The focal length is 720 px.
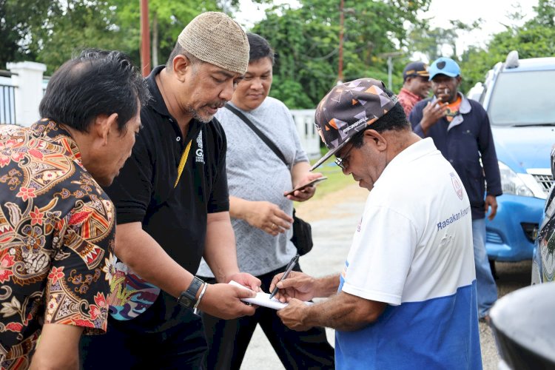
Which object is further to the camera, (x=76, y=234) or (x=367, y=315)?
(x=367, y=315)

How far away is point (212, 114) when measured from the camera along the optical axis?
3160mm

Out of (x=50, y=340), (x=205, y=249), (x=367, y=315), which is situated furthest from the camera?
(x=205, y=249)

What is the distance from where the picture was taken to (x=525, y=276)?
287 inches

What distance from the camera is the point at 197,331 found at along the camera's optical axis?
345 cm

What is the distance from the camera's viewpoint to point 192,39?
304 cm

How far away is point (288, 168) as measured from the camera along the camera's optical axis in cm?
424

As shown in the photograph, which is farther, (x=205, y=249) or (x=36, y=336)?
(x=205, y=249)

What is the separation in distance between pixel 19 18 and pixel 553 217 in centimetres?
3551

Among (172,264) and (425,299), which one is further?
(172,264)

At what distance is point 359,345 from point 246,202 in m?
1.52

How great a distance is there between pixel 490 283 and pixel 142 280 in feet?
11.2

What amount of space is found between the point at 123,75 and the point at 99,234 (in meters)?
0.57

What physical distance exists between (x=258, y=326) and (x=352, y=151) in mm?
3824

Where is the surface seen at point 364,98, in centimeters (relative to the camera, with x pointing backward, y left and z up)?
(-249, -30, 30)

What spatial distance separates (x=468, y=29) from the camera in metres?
25.7

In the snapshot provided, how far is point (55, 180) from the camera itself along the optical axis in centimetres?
192

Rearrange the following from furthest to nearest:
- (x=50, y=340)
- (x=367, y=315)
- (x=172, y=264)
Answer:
(x=172, y=264) > (x=367, y=315) > (x=50, y=340)

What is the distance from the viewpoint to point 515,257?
20.5ft

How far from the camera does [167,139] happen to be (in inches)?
122

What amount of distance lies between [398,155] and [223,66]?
0.95 metres

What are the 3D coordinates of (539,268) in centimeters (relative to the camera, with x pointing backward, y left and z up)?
(-361, -132, -42)

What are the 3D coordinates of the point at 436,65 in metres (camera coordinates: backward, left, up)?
(-6.12, -1.36, 1.02)
